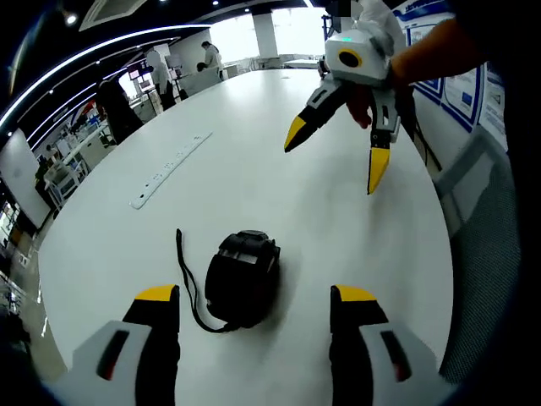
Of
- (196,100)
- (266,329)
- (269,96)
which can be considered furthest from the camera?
(196,100)

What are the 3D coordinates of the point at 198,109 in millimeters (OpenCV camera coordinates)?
(-296, -441, 693)

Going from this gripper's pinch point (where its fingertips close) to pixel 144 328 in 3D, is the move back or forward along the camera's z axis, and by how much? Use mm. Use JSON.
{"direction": "back", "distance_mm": 63}

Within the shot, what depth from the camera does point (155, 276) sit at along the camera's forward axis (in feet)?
0.673

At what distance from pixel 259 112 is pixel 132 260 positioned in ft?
1.756

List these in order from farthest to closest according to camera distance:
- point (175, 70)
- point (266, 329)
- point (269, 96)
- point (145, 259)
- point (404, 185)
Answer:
point (175, 70), point (269, 96), point (404, 185), point (145, 259), point (266, 329)

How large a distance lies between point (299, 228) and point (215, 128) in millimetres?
409

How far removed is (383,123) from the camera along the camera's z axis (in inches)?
5.76

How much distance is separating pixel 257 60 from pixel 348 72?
590.7 centimetres

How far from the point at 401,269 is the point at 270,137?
1.217ft

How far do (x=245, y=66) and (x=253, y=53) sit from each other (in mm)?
513

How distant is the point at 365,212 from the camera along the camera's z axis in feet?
0.757

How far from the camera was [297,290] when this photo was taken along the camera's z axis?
0.178 m

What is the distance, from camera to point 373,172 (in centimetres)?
15.6

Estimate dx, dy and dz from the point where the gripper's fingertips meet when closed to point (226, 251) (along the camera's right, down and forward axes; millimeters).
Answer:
(-32, -23, 18)

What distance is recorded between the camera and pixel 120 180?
40.1cm

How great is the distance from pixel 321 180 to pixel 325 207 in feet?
0.191

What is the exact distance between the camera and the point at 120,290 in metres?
0.189

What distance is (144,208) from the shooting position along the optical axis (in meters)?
0.300

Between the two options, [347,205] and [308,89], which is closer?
[347,205]

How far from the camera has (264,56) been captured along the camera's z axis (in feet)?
13.066

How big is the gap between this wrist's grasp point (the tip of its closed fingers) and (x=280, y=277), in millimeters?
80

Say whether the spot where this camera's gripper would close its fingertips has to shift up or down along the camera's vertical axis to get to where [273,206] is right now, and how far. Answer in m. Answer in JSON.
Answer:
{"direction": "up", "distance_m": 0.057}

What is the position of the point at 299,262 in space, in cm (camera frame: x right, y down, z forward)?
(4.3, 6.7, 20.0)

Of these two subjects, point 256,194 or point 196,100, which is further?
point 196,100

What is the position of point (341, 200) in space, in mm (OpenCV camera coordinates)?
(119, -9, 252)

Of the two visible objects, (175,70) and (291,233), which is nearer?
(291,233)
